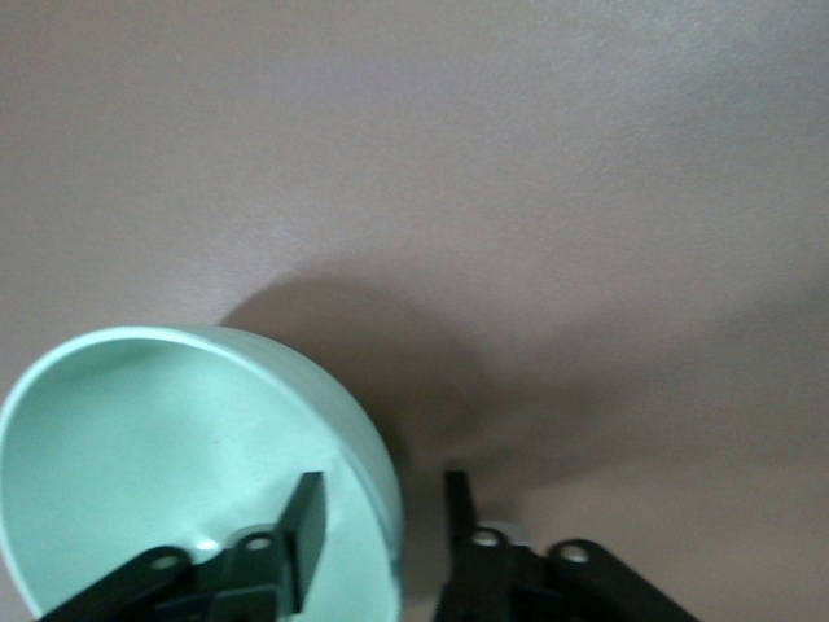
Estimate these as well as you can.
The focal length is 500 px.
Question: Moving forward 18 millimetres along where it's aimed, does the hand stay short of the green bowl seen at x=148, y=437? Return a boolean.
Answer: false

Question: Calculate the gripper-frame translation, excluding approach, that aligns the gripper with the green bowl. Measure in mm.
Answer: left by 81, up by 17

